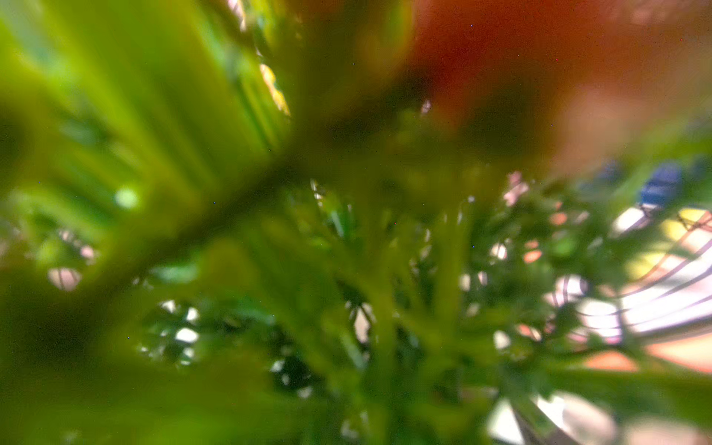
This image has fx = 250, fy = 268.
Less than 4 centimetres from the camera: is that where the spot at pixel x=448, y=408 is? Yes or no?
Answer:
No.
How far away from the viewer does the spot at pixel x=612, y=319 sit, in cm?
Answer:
Somewhere near 11 centimetres.
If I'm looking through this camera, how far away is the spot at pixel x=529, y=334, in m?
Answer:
Its depth is about 0.10 metres.
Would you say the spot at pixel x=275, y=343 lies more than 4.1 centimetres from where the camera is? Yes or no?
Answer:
Yes.
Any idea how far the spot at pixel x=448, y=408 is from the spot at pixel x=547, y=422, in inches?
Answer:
They're about 3 inches apart.
